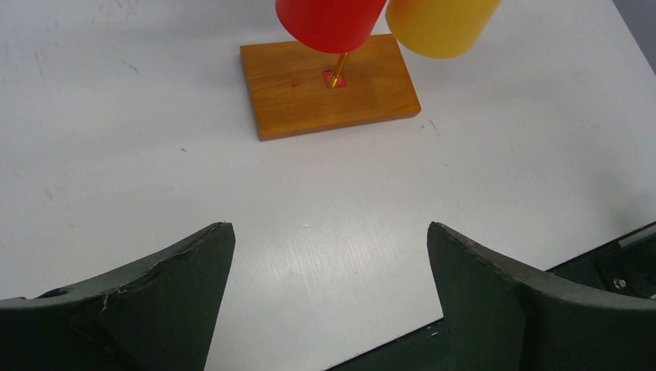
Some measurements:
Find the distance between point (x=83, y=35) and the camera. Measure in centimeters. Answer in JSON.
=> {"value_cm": 39.3}
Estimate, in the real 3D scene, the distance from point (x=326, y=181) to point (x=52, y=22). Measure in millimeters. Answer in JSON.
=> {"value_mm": 372}
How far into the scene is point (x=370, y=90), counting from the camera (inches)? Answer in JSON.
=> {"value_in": 17.2}
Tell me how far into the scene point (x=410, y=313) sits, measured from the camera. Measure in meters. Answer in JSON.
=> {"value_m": 0.385}
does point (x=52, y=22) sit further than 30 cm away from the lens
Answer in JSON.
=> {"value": true}
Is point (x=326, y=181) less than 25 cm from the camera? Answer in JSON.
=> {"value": false}
